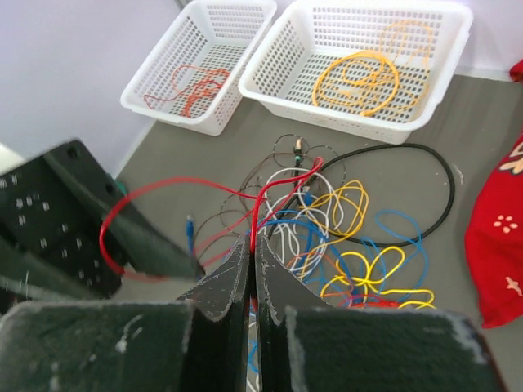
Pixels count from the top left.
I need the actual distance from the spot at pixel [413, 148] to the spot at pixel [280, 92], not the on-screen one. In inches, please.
11.8 in

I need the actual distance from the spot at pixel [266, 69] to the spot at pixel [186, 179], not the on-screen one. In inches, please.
11.1 in

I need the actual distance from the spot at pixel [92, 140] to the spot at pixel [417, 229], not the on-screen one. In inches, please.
28.6 in

